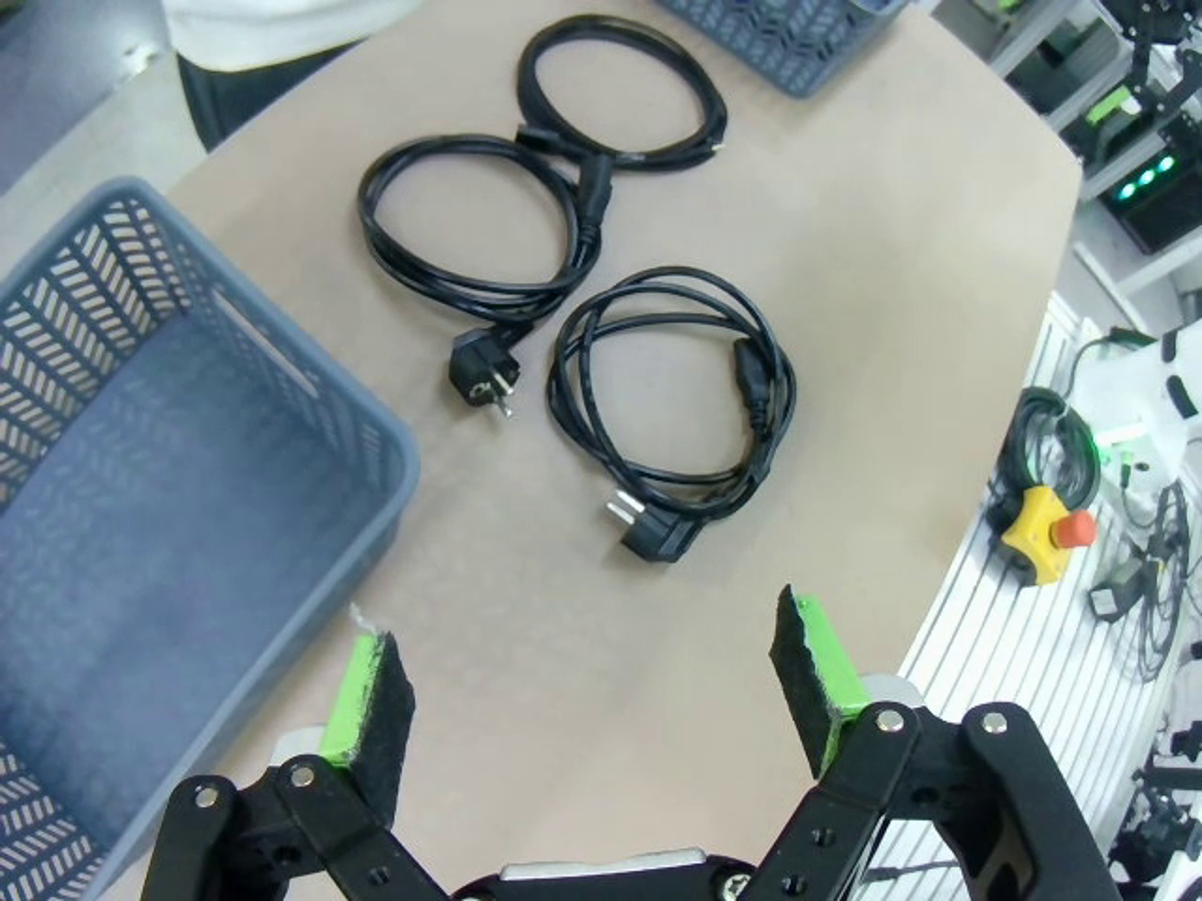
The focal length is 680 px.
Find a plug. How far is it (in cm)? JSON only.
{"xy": [658, 535], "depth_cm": 37.2}
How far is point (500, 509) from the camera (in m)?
0.385
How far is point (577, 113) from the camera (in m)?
0.469
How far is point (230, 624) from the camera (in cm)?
32.9
